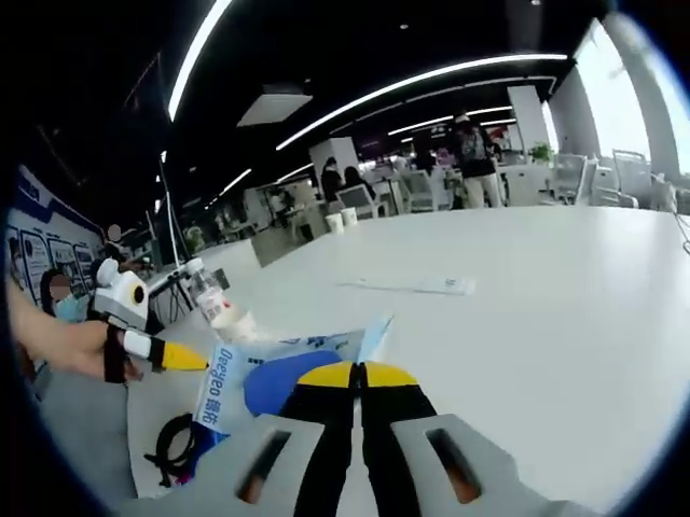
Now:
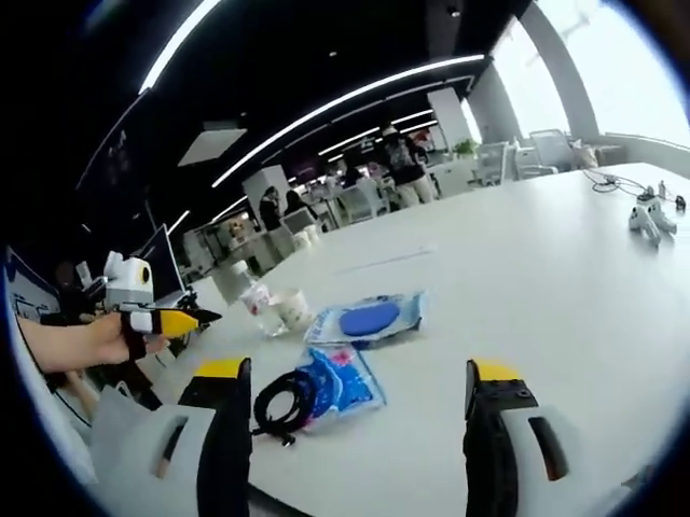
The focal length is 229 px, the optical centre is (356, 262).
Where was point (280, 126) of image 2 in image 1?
[349, 98]
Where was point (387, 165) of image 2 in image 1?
[458, 154]
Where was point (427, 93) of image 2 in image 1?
[507, 87]
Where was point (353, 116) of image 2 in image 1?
[428, 99]
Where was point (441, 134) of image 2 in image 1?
[518, 134]
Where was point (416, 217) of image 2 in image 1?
[468, 225]
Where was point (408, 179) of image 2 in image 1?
[474, 173]
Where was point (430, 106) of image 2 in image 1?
[510, 102]
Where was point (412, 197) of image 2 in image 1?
[478, 196]
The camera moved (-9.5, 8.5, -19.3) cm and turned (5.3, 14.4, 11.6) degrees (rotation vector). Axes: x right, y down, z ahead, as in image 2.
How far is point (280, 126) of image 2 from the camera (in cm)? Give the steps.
Same point in image 1: (349, 98)
Lens distortion: too large to triangulate
Depth by eye ≈ 371.0 cm
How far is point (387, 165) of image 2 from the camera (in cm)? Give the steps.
Same point in image 1: (458, 154)
Lens distortion: too large to triangulate
Depth by eye ≈ 275.2 cm
